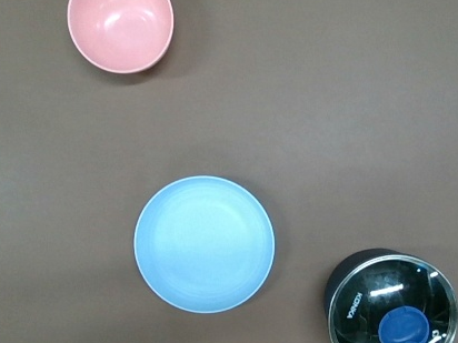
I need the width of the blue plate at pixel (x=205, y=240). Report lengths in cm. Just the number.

19.8

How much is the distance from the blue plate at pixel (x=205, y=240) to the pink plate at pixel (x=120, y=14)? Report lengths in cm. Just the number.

33.6

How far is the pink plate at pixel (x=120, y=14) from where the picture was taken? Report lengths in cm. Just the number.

59.2

